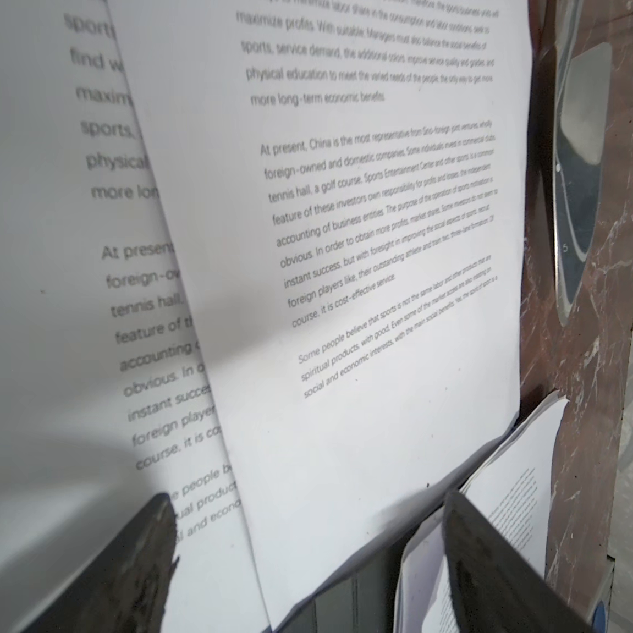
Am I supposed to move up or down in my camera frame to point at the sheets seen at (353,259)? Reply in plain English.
Shift up.
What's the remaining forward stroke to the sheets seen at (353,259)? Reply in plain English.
Around 67 millimeters forward.
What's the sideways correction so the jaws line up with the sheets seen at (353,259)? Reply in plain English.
About 18 millimeters right, I think.
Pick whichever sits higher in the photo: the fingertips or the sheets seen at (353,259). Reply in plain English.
In the photo, the sheets seen at (353,259) appears higher than the fingertips.
